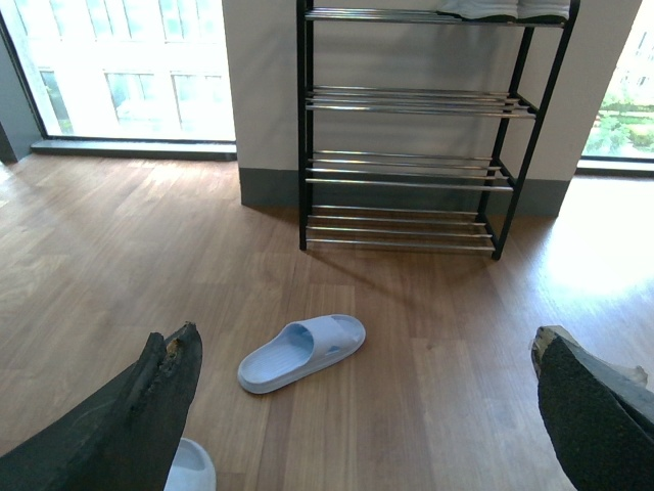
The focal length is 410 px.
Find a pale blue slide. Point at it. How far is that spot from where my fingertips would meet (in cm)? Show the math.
Where the fingertips would meet: pixel (362, 337), depth ~ 10.2 cm
Pale blue slide: pixel (310, 345), depth ~ 74.4 cm
Forward = object depth - fingertip depth = 74.4 - 10.2 = 64.2 cm
Right of the fingertips ~ -3.9 cm
Down from the fingertips ~ 14.9 cm
Total distance = sqrt(forward**2 + right**2 + down**2) = sqrt(64.2**2 + (-3.9)**2 + 14.9**2) = 66.0 cm
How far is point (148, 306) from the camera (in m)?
0.853
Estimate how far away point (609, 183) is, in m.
1.390
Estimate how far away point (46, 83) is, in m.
1.516
